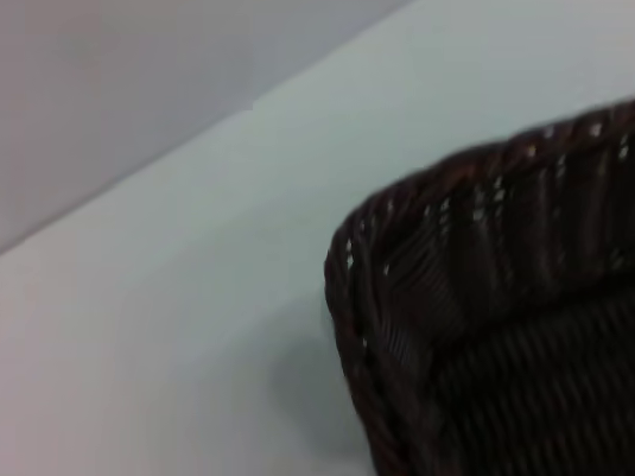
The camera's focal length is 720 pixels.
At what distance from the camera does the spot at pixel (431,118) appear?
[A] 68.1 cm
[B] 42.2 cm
[B] 42.2 cm
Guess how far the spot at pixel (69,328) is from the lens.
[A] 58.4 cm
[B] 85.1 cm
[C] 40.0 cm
[C] 40.0 cm
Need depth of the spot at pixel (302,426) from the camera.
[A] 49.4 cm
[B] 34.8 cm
[B] 34.8 cm
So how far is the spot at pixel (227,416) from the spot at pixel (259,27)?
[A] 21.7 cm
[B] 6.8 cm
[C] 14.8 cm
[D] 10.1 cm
[A] 21.7 cm
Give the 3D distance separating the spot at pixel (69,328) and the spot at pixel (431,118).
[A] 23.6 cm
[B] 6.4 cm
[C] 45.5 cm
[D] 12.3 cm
[A] 23.6 cm
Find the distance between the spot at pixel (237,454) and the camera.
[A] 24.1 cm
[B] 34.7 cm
[B] 34.7 cm
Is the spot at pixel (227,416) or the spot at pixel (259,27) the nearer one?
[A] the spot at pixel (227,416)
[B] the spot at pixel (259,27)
[A] the spot at pixel (227,416)
